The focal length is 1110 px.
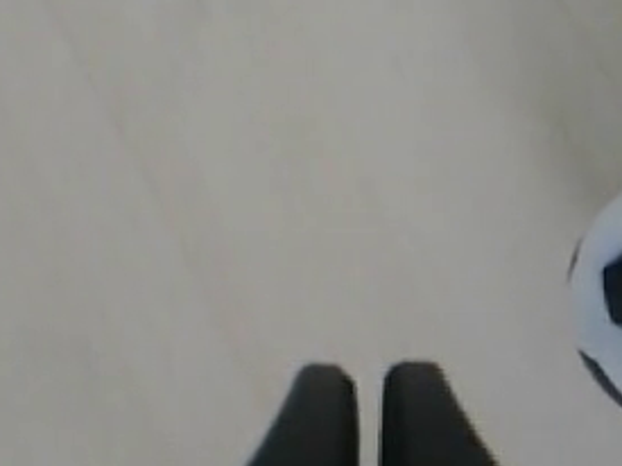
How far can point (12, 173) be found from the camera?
0.646 ft

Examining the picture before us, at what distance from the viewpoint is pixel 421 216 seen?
0.174 metres

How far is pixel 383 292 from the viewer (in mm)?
179

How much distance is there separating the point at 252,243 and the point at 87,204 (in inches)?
1.20

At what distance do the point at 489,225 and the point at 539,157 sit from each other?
13 mm

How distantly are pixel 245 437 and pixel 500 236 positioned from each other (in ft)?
0.187

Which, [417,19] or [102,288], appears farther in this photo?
[102,288]

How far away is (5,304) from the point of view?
20.3cm

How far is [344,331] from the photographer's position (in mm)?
182

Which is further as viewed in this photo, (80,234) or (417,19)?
(80,234)

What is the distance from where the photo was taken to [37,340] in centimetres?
20.3

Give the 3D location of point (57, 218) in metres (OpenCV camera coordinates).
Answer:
(-0.044, -0.003, 0.196)

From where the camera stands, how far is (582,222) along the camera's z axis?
166 millimetres

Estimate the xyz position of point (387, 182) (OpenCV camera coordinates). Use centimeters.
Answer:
(1.2, -0.8, 17.4)

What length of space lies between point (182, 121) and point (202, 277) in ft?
0.087

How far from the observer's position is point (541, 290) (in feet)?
0.557

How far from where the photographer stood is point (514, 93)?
16.5 centimetres

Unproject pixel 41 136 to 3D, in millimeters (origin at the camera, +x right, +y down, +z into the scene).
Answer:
(-46, -17, 193)

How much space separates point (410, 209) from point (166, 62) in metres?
0.047
